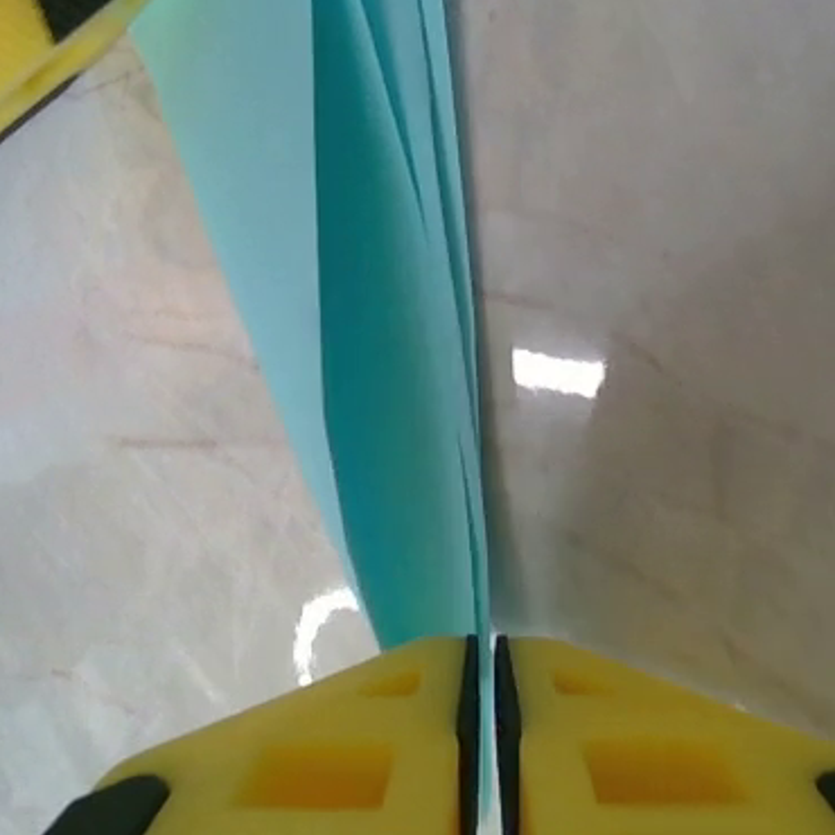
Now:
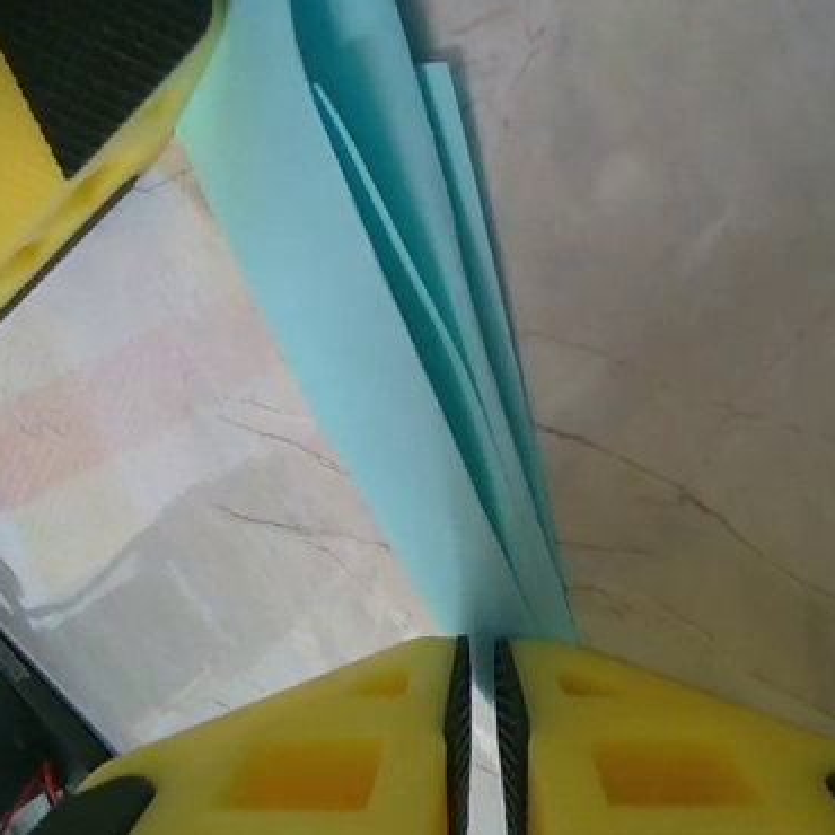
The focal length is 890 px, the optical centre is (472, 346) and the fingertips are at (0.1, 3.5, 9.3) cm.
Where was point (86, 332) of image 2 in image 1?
out of view
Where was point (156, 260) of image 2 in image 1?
[73, 171]
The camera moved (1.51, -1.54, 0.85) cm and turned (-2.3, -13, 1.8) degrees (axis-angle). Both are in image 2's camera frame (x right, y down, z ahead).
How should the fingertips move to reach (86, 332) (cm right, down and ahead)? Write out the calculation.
Same point in image 1: out of view, so can't triangulate
Estimated depth ≈ 14.6 cm
Right of the camera = (x - centre x) * depth / focal length = (86 - 472) * 14.6 / 890 = -6.3 cm
Down from the camera = (y - centre y) * depth / focal length = (332 - 346) * 14.6 / 890 = -0.2 cm
Offset = (right, down, depth) - fingertips = (-6.3, -0.2, 14.6) - (0.1, 3.5, 9.3) = (-6.4, -3.7, 5.3) cm
Between the fingers? no
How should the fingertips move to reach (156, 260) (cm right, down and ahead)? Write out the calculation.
Same point in image 1: (73, 171)
Lens distortion: small
Without the rotation = (73, 171) rotated by (2.3, 13, -1.8) degrees = (289, 156)
Disparity in x = 289 - 156 = 133 px
Pixels from centre = 289 - 472 = -183 px
Depth = (focal length * move right - pixels from centre * move ahead) / disparity = (890 * 1.51 - (-183) * 0.85) / 133 = (1343.9 - (-155.55)) / 133 = 1499.45 / 133 = 11.3 cm
Right of the camera = (x - centre x) * depth / focal length = (156 - 472) * 11.3 / 890 = -4.0 cm
Down from the camera = (y - centre y) * depth / focal length = (260 - 346) * 11.3 / 890 = -1.1 cm
Offset = (right, down, depth) - fingertips = (-4.0, -1.1, 11.3) - (0.1, 3.5, 9.3) = (-4.1, -4.6, 2.0) cm
Between the fingers? no
